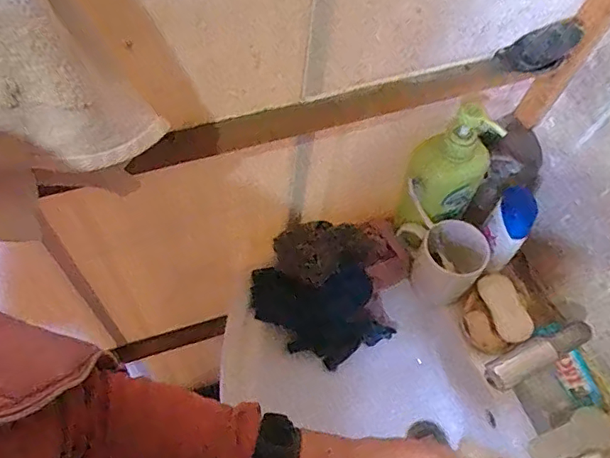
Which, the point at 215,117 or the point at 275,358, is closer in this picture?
the point at 215,117

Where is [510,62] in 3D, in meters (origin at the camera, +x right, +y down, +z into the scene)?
(0.216, -0.175, 0.555)

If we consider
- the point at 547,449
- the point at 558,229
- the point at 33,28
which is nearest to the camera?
the point at 33,28

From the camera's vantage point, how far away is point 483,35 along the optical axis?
0.53 meters

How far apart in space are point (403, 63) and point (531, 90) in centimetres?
21.3

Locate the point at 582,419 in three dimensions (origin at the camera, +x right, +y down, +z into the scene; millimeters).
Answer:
(302, 208, 578)

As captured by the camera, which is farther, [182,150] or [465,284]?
[465,284]

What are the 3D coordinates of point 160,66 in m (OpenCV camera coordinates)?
(-0.121, -0.136, 0.422)

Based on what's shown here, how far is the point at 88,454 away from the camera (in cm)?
34.1

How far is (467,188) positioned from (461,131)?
0.274 ft

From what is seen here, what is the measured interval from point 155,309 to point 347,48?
21.26 inches

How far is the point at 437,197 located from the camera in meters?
0.66

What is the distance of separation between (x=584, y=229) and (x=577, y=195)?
0.04 m

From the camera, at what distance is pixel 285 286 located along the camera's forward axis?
0.71 m

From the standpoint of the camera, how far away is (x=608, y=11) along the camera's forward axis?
531 millimetres

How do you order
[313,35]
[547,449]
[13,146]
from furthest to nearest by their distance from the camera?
1. [547,449]
2. [313,35]
3. [13,146]

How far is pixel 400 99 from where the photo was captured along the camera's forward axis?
53.3cm

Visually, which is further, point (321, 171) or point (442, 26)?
point (321, 171)

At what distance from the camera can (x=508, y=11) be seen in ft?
1.68

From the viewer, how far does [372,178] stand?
721 mm

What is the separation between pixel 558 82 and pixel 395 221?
0.866 ft

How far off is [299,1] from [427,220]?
1.155 feet

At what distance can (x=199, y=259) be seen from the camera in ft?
2.45
